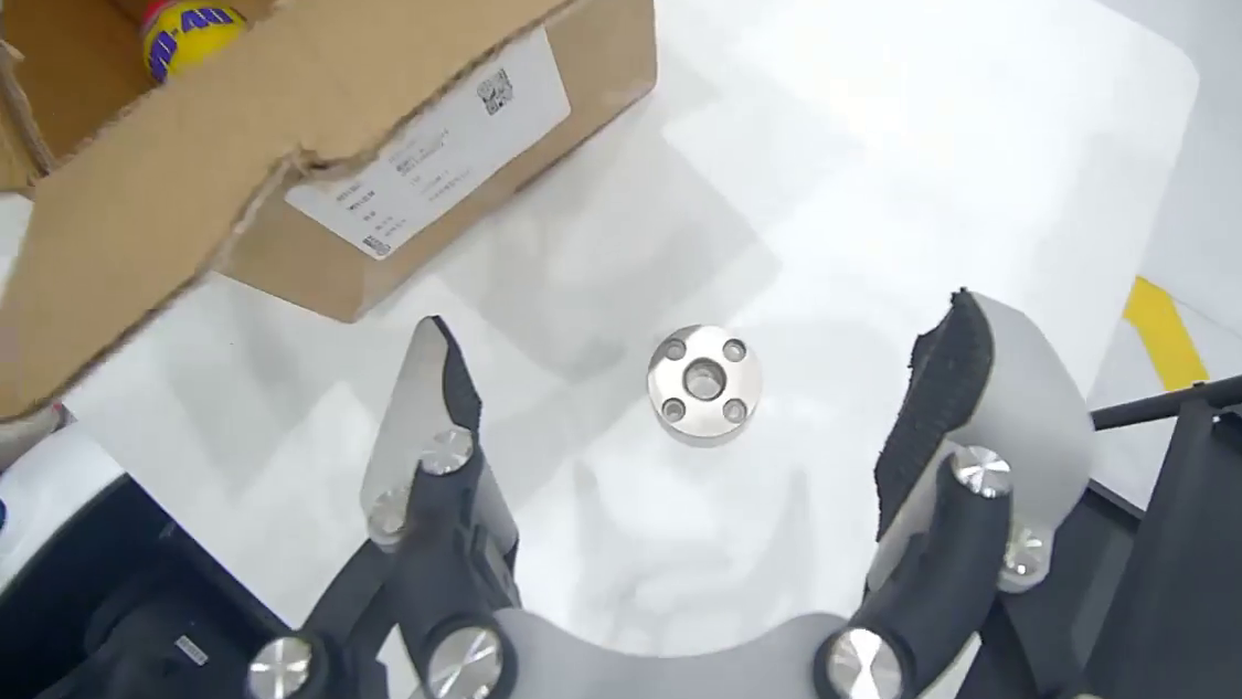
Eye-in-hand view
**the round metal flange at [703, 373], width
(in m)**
approximately 0.06 m

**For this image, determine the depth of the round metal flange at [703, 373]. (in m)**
approximately 0.27 m

